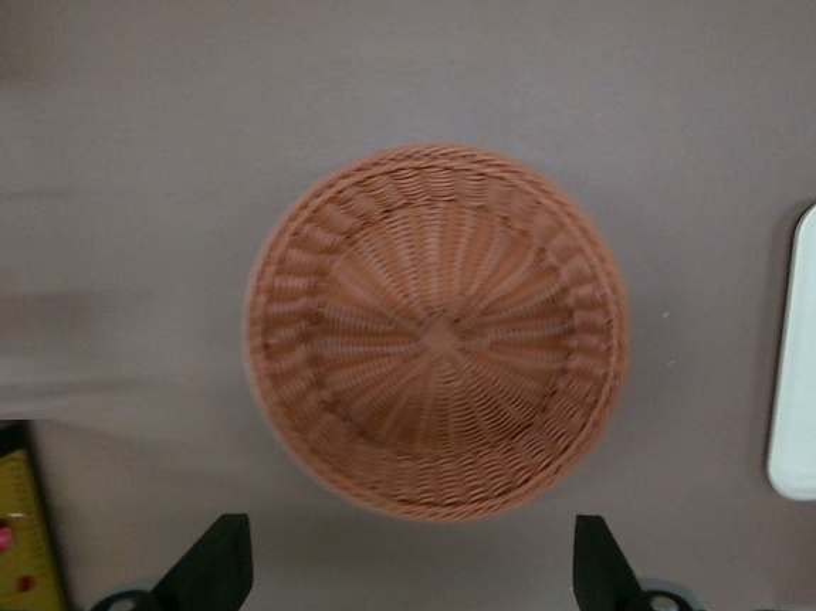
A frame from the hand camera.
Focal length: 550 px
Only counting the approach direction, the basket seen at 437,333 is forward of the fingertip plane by 30.5cm.
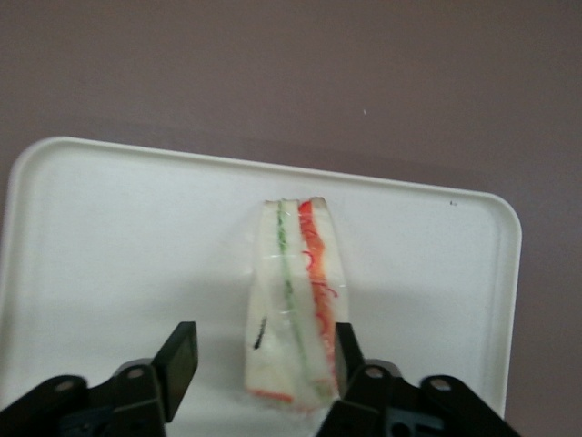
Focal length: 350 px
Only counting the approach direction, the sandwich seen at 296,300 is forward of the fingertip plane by 6.1cm.
